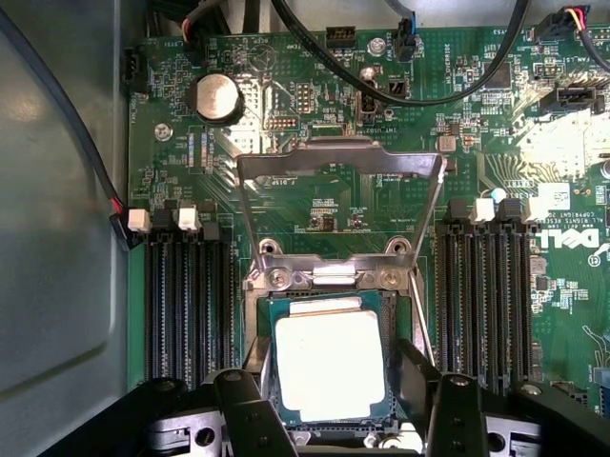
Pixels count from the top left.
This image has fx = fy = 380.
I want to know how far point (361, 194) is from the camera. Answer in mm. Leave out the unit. 162
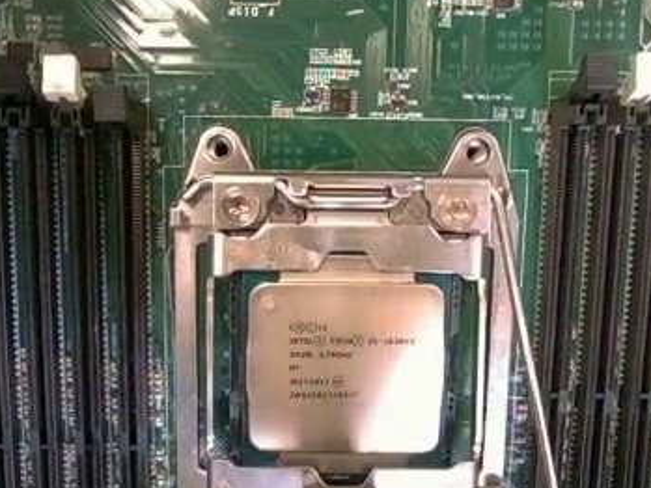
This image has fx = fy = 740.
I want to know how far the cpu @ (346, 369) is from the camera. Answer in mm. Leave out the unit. 157
